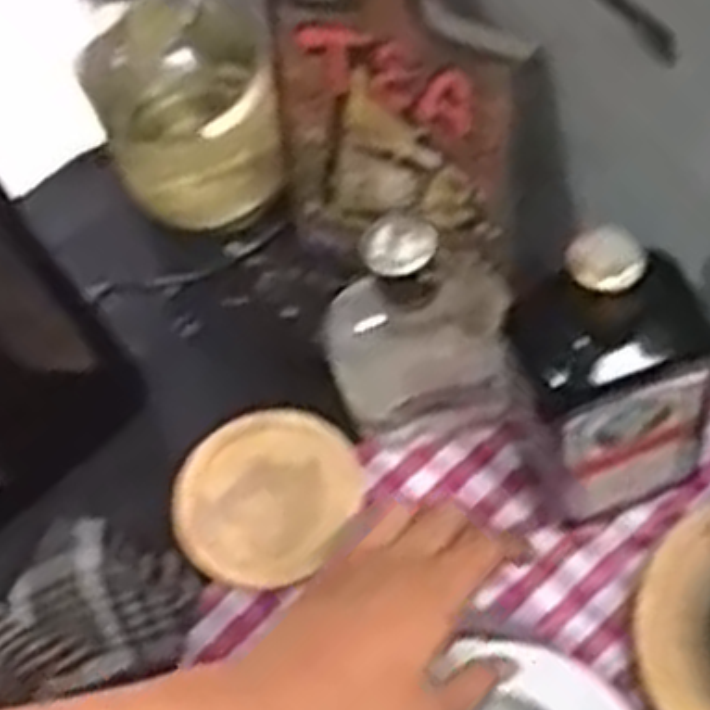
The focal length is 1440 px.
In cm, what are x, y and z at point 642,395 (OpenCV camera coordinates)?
(12.9, 1.8, 63.8)

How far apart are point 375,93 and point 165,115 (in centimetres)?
17.1

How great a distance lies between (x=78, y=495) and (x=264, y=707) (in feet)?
1.126

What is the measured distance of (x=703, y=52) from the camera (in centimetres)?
57.6

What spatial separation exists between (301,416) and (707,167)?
0.287 metres

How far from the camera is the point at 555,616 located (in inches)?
29.54

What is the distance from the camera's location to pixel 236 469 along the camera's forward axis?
804 millimetres

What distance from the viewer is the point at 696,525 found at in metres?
0.717

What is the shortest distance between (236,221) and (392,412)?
0.174 meters

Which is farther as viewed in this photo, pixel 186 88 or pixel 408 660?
pixel 186 88

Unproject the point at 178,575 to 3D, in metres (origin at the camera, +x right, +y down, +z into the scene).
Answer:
(-0.091, 0.116, 0.767)

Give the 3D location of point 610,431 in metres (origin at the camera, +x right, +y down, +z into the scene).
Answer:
(0.118, 0.035, 0.658)

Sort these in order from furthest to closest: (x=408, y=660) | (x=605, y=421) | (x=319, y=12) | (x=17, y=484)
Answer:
1. (x=17, y=484)
2. (x=319, y=12)
3. (x=605, y=421)
4. (x=408, y=660)

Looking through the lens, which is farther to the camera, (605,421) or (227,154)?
(227,154)

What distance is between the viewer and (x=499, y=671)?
584 mm

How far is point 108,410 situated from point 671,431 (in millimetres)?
347

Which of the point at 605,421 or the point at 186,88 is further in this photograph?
the point at 186,88

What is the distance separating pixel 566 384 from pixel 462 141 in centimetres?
16.0

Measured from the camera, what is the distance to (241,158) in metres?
0.874

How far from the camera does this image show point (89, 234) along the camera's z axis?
36.32 inches

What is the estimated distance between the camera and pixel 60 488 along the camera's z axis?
32.87 inches

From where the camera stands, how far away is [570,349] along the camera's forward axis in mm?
633

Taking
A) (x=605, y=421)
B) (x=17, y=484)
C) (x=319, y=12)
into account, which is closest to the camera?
(x=605, y=421)
